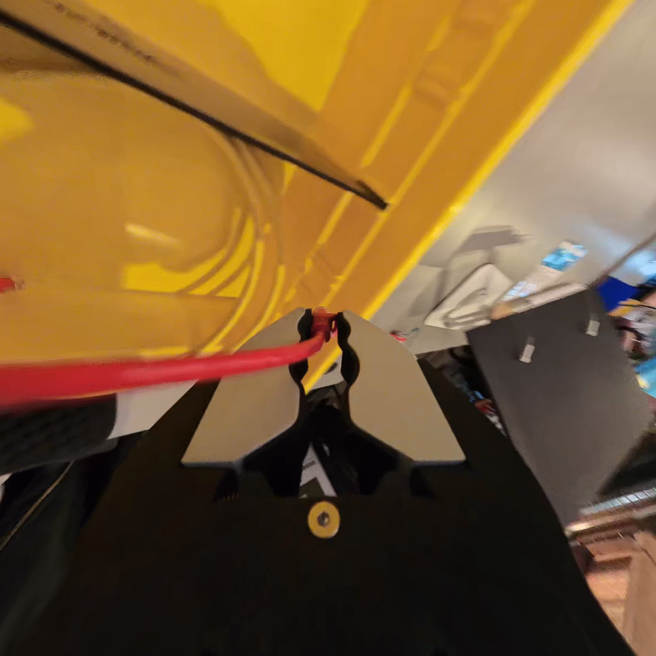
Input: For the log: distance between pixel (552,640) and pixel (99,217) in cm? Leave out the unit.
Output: 21
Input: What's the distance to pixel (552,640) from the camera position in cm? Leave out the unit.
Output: 4
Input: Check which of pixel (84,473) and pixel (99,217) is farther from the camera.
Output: pixel (84,473)
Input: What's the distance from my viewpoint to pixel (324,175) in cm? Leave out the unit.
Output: 11
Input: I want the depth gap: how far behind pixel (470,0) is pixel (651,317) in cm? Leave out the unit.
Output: 241
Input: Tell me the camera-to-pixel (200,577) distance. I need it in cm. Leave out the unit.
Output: 4
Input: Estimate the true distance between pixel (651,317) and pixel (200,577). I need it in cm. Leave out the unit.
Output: 387
